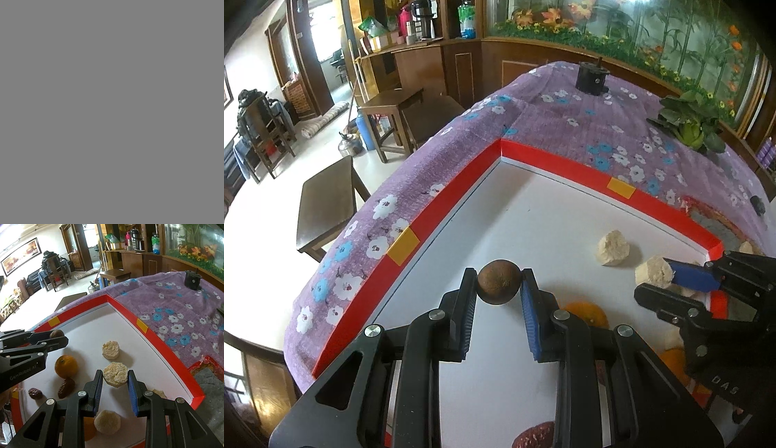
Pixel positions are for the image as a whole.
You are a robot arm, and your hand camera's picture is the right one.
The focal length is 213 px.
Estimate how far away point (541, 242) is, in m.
0.16
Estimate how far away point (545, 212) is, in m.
0.17
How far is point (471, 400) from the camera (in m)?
0.10
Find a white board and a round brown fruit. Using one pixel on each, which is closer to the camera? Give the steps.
White board: at (569, 213), depth: about 17.3 cm
Round brown fruit: at (499, 287), depth: about 10.6 cm
Depths: 10.6 < 17.3
Closer: round brown fruit
